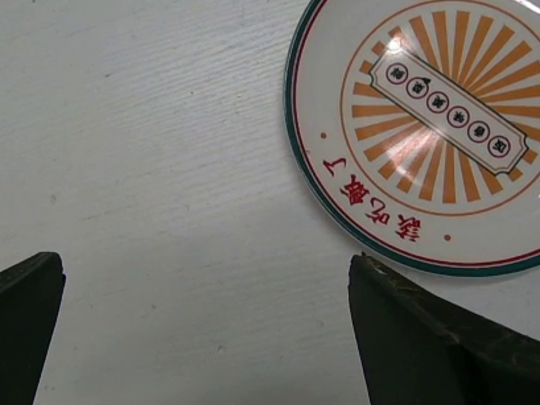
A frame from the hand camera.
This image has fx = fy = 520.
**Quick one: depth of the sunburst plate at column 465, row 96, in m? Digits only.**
0.278

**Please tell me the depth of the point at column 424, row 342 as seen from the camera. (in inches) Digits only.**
3.8

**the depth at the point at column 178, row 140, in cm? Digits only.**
28.0

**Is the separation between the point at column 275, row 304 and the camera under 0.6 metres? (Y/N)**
Y

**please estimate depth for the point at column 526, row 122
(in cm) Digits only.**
27.7

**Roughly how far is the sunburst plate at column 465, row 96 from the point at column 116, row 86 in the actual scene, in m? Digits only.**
0.185

